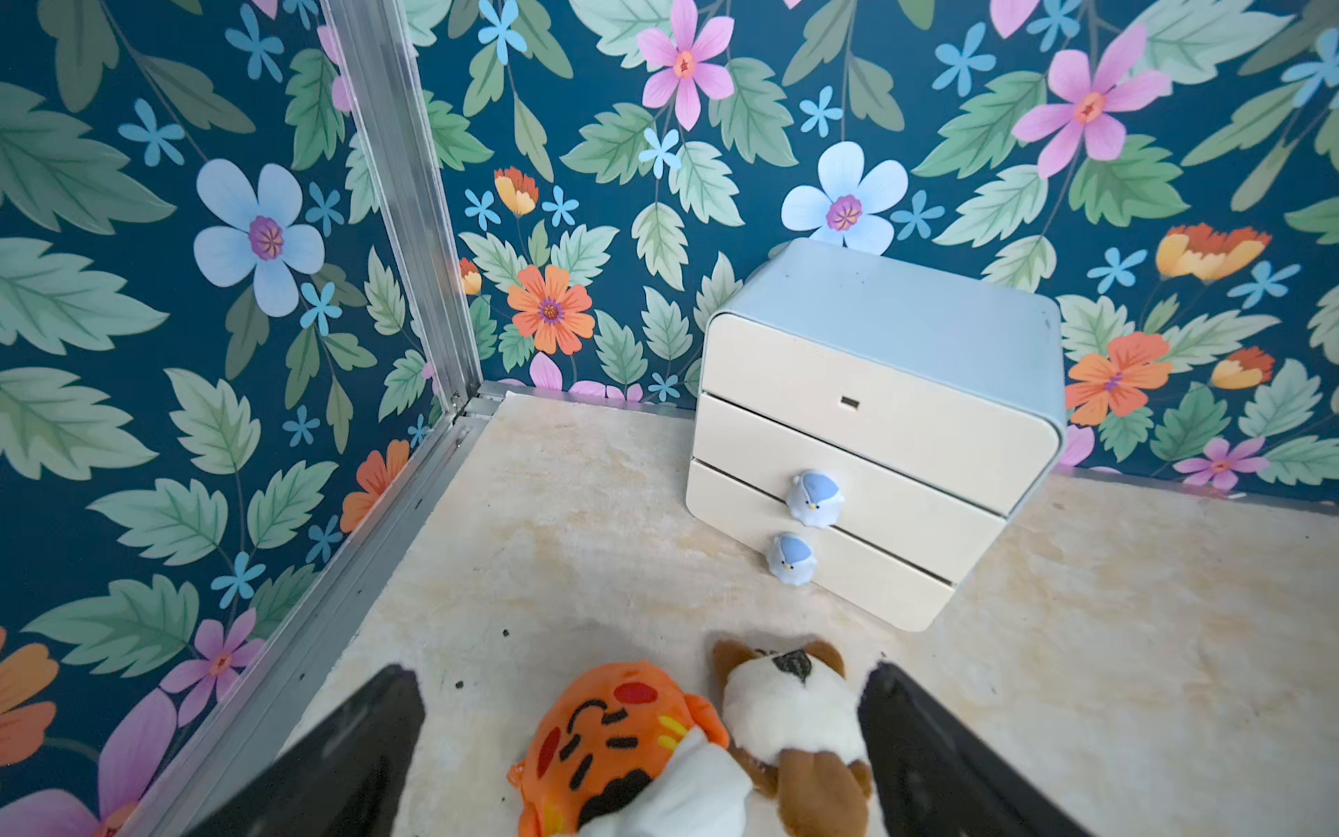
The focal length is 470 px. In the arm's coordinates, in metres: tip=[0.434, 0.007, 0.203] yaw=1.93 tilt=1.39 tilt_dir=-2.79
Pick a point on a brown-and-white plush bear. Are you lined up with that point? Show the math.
Brown-and-white plush bear: pixel (788, 707)
Going straight down, the gripper lands: below the picture
Gap right in the picture ≈ 0.077 m
Gap up in the picture ≈ 0.059 m
Picture right, in the arm's axes = (cos(yaw), sin(yaw)) = (cos(1.93), sin(1.93)) = (-0.352, 0.936)
Picture up, in the arm's axes = (-sin(yaw), cos(yaw)) = (-0.936, -0.352)
Move = gap right × picture right + gap up × picture up = 0.077 × (-0.352, 0.936) + 0.059 × (-0.936, -0.352) = (-0.082, 0.051) m
New position = tip + move = (0.434, 0.007) + (-0.082, 0.051) = (0.352, 0.058) m
Length of the move = √((-0.082)² + 0.051²) = 0.097 m
Lined up (within 0.02 m)? 0.097 ≥ 0.02, so no
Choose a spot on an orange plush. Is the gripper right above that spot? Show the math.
Orange plush: pixel (621, 719)
Going straight down, the gripper lands: below the picture
Gap right in the picture ≈ -0.007 m
Gap up in the picture ≈ 0.045 m
Picture right, in the arm's axes = (cos(yaw), sin(yaw)) = (cos(1.93), sin(1.93)) = (-0.352, 0.936)
Picture up, in the arm's axes = (-sin(yaw), cos(yaw)) = (-0.936, -0.352)
Move = gap right × picture right + gap up × picture up = -0.007 × (-0.352, 0.936) + 0.045 × (-0.936, -0.352) = (-0.040, -0.022) m
New position = tip + move = (0.434, 0.007) + (-0.040, -0.022) = (0.394, -0.015) m
Length of the move = √((-0.040)² + (-0.022)²) = 0.046 m
Lined up (within 0.02 m)? 0.046 ≥ 0.02, so no
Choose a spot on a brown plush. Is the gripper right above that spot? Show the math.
Brown plush: pixel (820, 792)
Going straight down, the gripper lands: below the picture
Gap right in the picture ≈ 0.084 m
Gap up in the picture ≈ 0.026 m
Picture right, in the arm's axes = (cos(yaw), sin(yaw)) = (cos(1.93), sin(1.93)) = (-0.352, 0.936)
Picture up, in the arm's axes = (-sin(yaw), cos(yaw)) = (-0.936, -0.352)
Move = gap right × picture right + gap up × picture up = 0.084 × (-0.352, 0.936) + 0.026 × (-0.936, -0.352) = (-0.054, 0.069) m
New position = tip + move = (0.434, 0.007) + (-0.054, 0.069) = (0.380, 0.076) m
Length of the move = √((-0.054)² + 0.069²) = 0.088 m
Lined up (within 0.02 m)? 0.088 ≥ 0.02, so no
